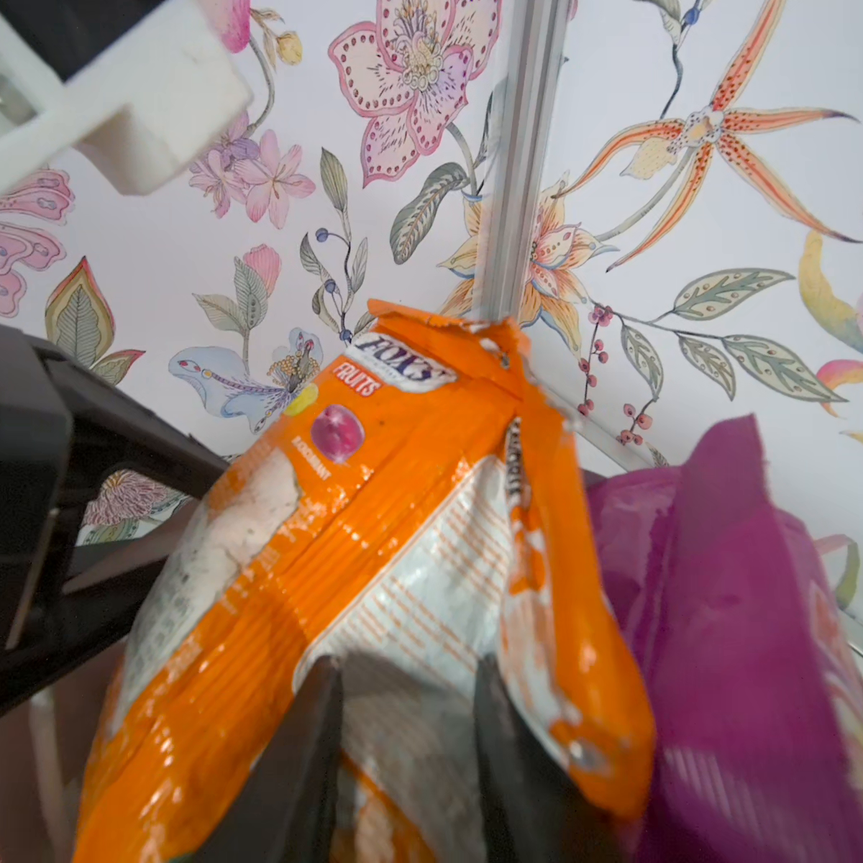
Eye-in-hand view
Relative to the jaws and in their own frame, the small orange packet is 0.00 meters left, 0.02 meters up and 0.01 meters forward.
